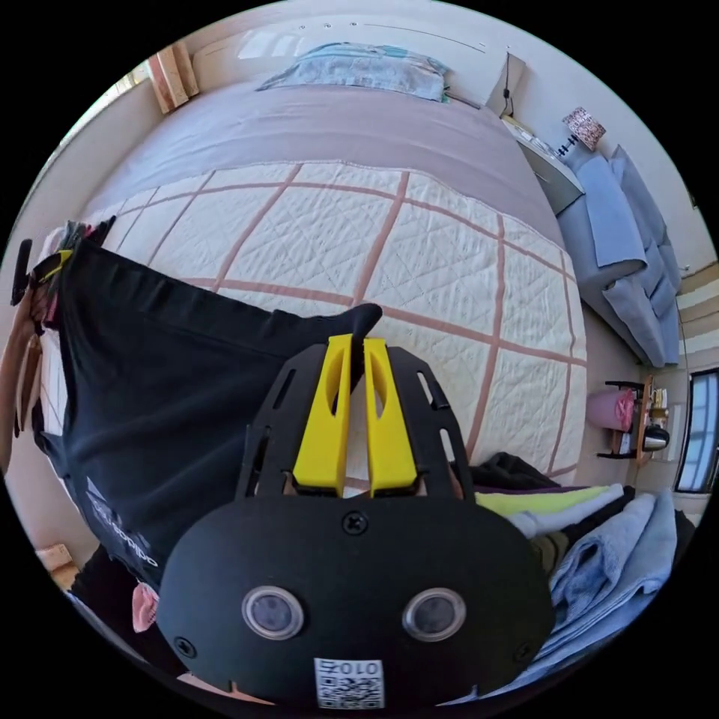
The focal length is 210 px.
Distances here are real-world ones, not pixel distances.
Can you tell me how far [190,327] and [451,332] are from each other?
26.4 cm

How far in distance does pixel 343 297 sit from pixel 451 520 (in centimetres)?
18.3

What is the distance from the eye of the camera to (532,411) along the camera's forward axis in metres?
0.187

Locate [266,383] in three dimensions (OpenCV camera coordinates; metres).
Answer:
(-0.082, 0.015, 0.172)

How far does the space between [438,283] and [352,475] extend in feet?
0.668

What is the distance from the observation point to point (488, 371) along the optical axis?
0.619 ft

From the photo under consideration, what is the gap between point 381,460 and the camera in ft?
0.213

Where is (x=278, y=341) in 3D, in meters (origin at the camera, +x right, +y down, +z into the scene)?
(-0.074, -0.022, 0.180)

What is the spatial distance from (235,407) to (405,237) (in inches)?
9.50

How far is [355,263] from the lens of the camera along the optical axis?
0.193m

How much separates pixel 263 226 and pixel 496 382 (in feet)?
0.996

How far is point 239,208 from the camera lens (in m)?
0.192

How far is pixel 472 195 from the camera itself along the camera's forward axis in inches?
8.48

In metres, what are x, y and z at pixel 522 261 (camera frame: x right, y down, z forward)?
(0.220, -0.141, 0.211)

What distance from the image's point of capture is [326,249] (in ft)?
0.631

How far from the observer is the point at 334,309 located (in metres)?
0.187

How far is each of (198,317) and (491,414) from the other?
12.44 inches

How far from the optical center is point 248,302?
182 mm
